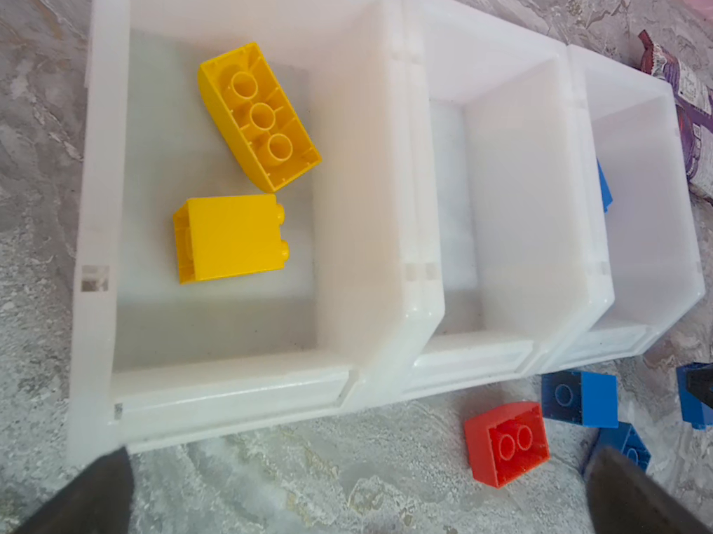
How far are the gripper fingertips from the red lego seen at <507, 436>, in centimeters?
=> 22.0
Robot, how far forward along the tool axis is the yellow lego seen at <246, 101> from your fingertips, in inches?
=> 6.3
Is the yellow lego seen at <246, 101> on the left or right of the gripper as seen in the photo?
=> left
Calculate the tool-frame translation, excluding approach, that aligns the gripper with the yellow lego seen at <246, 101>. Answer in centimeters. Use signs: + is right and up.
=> [-5.1, 2.8]
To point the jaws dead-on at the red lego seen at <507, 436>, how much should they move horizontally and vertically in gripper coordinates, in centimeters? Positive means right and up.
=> [9.0, -15.2]
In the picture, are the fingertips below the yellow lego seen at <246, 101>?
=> yes
